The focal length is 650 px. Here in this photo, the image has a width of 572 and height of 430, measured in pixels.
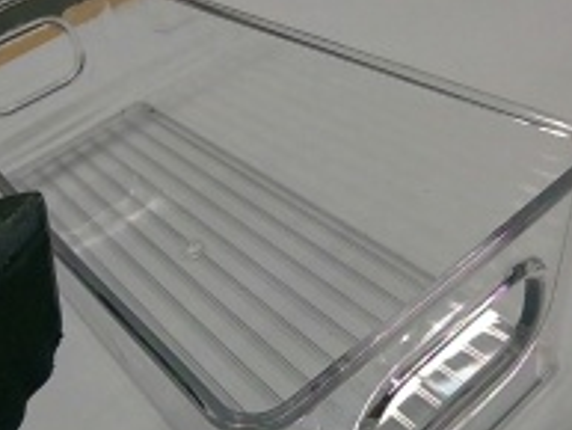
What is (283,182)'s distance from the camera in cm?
27.2

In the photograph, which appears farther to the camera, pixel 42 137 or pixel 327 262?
pixel 42 137

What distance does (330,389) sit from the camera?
0.342ft

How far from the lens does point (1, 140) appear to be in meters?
0.286

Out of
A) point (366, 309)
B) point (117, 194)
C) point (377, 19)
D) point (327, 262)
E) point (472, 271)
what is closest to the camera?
point (472, 271)

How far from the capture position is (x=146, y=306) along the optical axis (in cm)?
22.8

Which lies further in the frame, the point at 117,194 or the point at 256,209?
the point at 117,194

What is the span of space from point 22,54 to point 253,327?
17.4 centimetres

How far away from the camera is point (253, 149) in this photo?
29.5 cm

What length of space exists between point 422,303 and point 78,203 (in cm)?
20.9

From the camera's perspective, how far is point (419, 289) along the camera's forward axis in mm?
210

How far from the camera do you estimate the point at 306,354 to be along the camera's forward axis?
199mm

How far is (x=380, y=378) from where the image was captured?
122mm

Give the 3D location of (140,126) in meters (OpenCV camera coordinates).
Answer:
(-0.074, -0.045, 0.331)

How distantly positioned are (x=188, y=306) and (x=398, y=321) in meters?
0.124

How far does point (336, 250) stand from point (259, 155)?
0.249 ft

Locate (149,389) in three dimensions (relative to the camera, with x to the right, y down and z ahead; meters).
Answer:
(-0.042, 0.055, 0.197)
